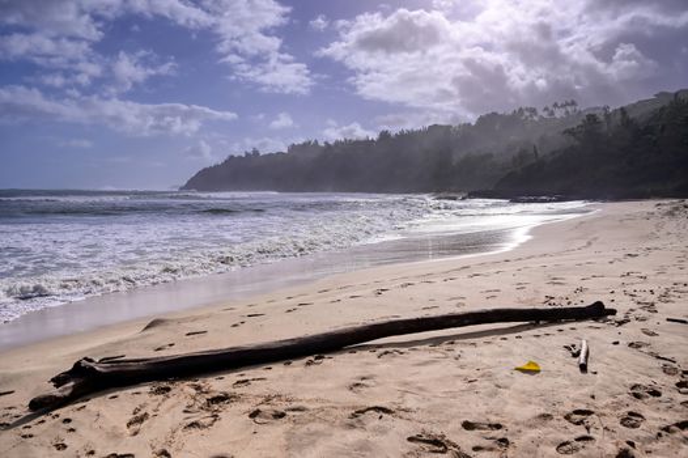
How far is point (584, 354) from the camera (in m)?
3.33
